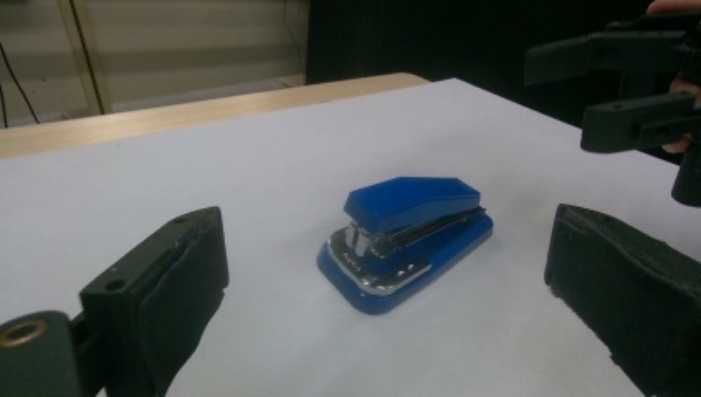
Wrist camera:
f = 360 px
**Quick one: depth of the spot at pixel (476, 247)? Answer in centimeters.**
25.9 cm

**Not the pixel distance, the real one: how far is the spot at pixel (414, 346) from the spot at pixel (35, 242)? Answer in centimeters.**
22.2 cm

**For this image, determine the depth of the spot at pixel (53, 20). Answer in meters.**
1.060 m

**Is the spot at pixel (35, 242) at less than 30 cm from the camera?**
yep

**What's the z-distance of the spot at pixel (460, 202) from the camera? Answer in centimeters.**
23.5 cm

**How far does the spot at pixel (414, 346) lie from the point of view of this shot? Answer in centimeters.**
18.8 cm

